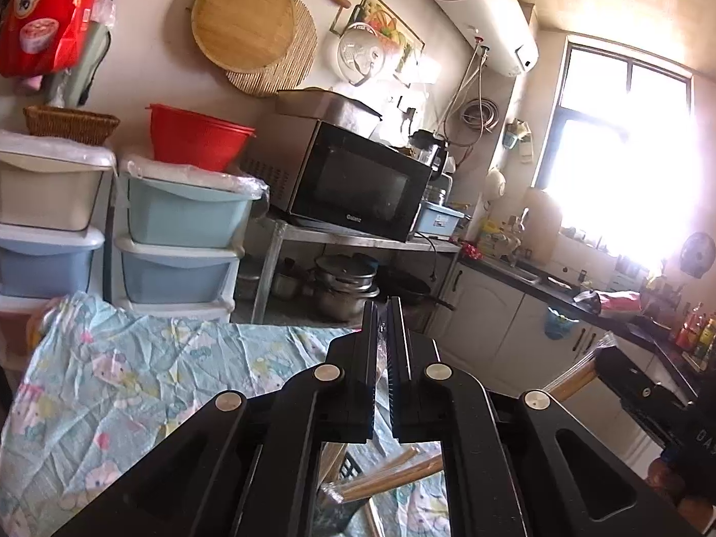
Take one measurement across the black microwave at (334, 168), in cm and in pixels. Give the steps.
Real size ≈ 25.3 cm
Opposite edges: (316, 221), (348, 131)
Apparent size = √((348 - 316)² + (221 - 131)²) = 96 px
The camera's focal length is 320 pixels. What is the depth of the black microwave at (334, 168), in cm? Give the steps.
Depth = focal length × real size / apparent size = 320 × 25.3 / 96 = 84.3 cm
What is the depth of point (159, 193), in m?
0.510
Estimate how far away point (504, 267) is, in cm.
168.0
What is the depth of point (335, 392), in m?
0.071
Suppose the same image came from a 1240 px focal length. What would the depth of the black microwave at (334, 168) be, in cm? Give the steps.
Depth = focal length × real size / apparent size = 1240 × 25.3 / 96 = 326.8 cm
